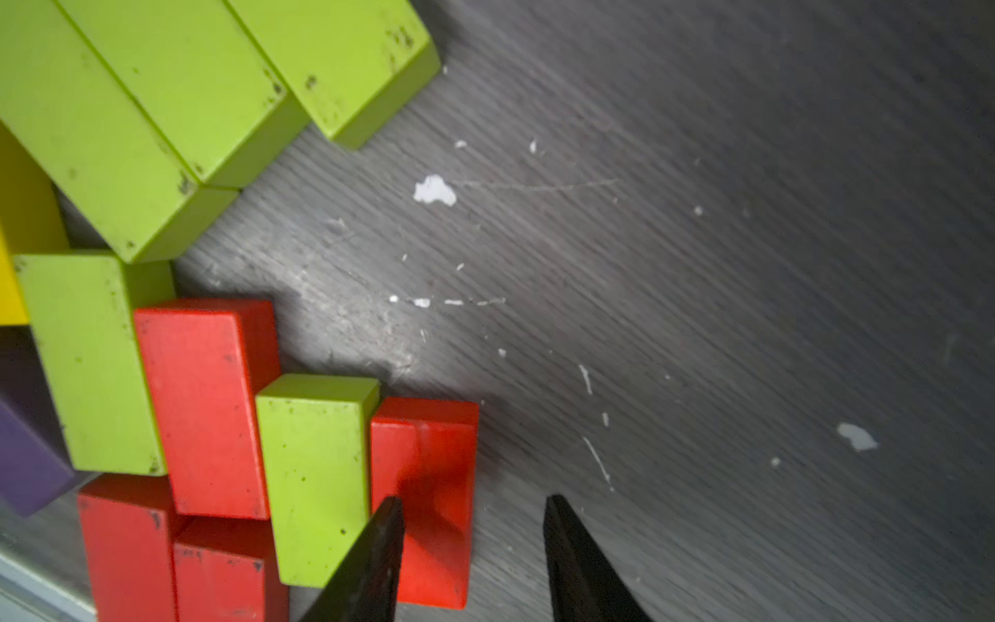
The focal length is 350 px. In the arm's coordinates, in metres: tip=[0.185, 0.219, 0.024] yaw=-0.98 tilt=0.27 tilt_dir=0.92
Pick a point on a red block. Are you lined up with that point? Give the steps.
Red block: at (431, 457)
Going straight down, the gripper lands at: (487, 479)
Error right in the image ≈ -0.014 m
Error up in the image ≈ 0.015 m
Image right, in the arm's axes = (cos(yaw), sin(yaw)) = (cos(-0.98), sin(-0.98)) = (0.557, -0.830)
Image up, in the arm's axes = (-sin(yaw), cos(yaw)) = (0.830, 0.557)
Move = error right * image right + error up * image up = -0.014 * (0.557, -0.830) + 0.015 * (0.830, 0.557) = (0.005, 0.020) m
Goal = tip + move = (0.185, 0.219) + (0.005, 0.020) = (0.190, 0.239) m
Length of the move = sqrt(0.005^2 + 0.020^2) = 0.021 m
Lined up (within 0.02 m)? 0.021 >= 0.02, so no
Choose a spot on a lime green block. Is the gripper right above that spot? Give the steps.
Lime green block: at (317, 474)
Going straight down, the gripper lands at: (487, 479)
Error right in the image ≈ -0.046 m
Error up in the image ≈ 0.009 m
Image right, in the arm's axes = (cos(yaw), sin(yaw)) = (cos(-0.98), sin(-0.98)) = (0.557, -0.830)
Image up, in the arm's axes = (-sin(yaw), cos(yaw)) = (0.830, 0.557)
Move = error right * image right + error up * image up = -0.046 * (0.557, -0.830) + 0.009 * (0.830, 0.557) = (-0.018, 0.043) m
Goal = tip + move = (0.185, 0.219) + (-0.018, 0.043) = (0.167, 0.262) m
Length of the move = sqrt((-0.018)^2 + 0.043^2) = 0.047 m
Lined up (within 0.02 m)? 0.047 >= 0.02, so no
